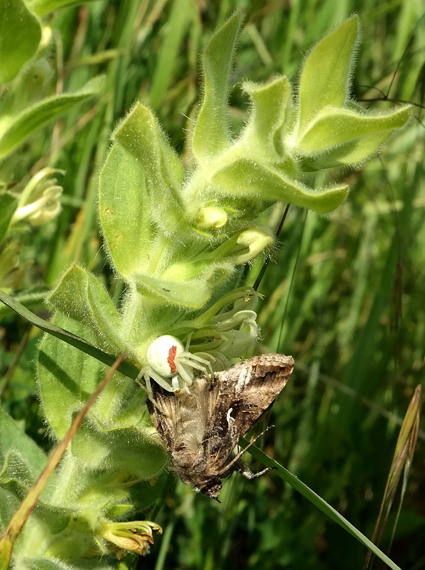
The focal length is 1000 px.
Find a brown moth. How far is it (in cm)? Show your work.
Position in the image: (217, 419)
Edges: (174, 469), (277, 355)
Size in the image = sqrt((277 - 174)**2 + (469 - 355)**2) = 154 px
Physical size ~ 1.8 cm
Depth = focal length * physical size / size in the image = 1000 * 1.8 / 154 = 11.7 cm
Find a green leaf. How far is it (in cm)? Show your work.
Position in the image: (138, 192)
Edges: (129, 279), (145, 107)
Size in the image = sqrt((145 - 129)**2 + (279 - 107)**2) = 173 px
Physical size ~ 2.2 cm
Depth = focal length * physical size / size in the image = 1000 * 2.2 / 173 = 12.7 cm
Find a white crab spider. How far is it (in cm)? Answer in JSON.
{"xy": [173, 364], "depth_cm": 11.7}
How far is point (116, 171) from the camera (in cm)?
12.9
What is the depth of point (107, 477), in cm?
13.3
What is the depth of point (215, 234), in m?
0.120
